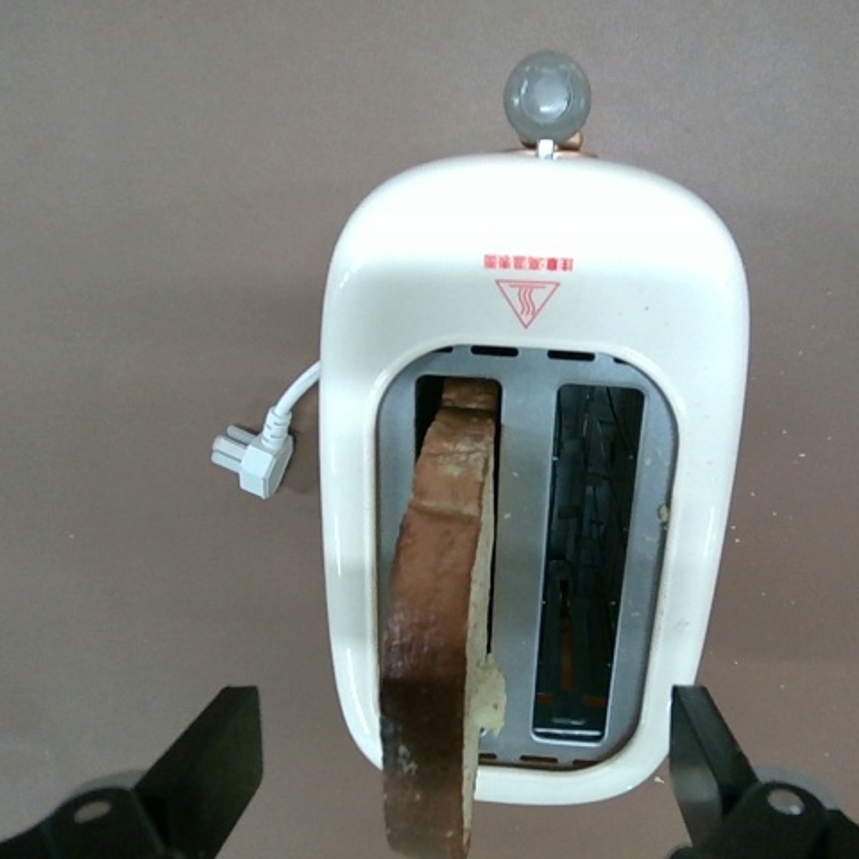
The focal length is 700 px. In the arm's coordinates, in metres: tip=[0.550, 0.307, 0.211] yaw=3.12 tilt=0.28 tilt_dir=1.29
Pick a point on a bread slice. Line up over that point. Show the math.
Bread slice: pixel (437, 627)
Where the gripper would land: (468, 699)
Gap right in the image ≈ -0.005 m
Gap up in the image ≈ 0.027 m
Image right, in the arm's axes = (cos(yaw), sin(yaw)) = (cos(3.12), sin(3.12)) = (-1.000, 0.022)
Image up, in the arm's axes = (-sin(yaw), cos(yaw)) = (-0.022, -1.000)
Move = gap right * image right + gap up * image up = -0.005 * (-1.000, 0.022) + 0.027 * (-0.022, -1.000) = (0.004, -0.027) m
Target = tip + move = (0.550, 0.307) + (0.004, -0.027) = (0.554, 0.280) m
Length of the move = sqrt(0.004^2 + (-0.027)^2) = 0.027 m
Lined up before moving (within 0.02 m)? 0.027 >= 0.02, so no
